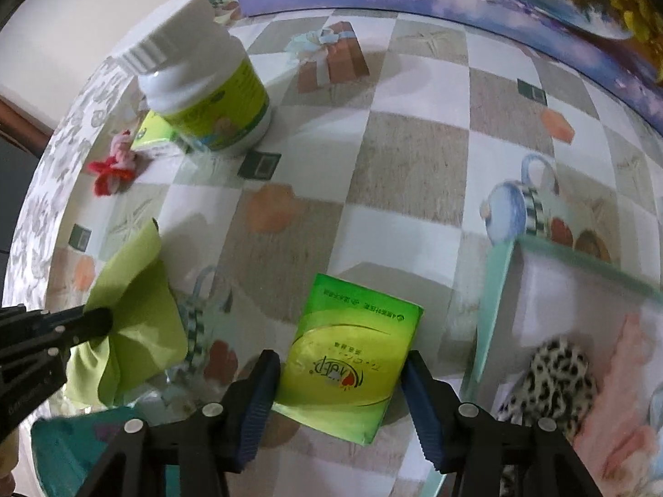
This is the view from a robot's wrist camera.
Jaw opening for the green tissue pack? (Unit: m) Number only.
0.043
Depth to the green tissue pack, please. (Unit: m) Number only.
0.103
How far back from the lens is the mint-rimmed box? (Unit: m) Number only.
0.101
